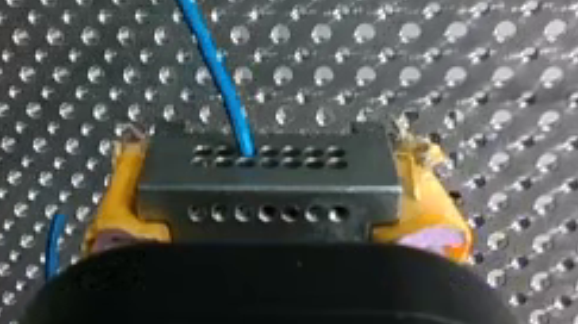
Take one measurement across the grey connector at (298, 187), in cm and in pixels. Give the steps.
Physical size ≈ 4.2 cm
Endpoints: (138, 192), (400, 184)
Size in pixels = √((400 − 138)² + (192 − 184)²) = 262 px
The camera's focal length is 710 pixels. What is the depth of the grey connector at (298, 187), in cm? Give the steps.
Depth = focal length × physical size / size in pixels = 710 × 4.2 / 262 = 11.4 cm
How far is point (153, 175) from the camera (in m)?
0.118
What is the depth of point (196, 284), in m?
0.083
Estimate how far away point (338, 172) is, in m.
0.118
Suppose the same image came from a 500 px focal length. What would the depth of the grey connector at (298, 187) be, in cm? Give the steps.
Depth = focal length × physical size / size in pixels = 500 × 4.2 / 262 = 8.0 cm
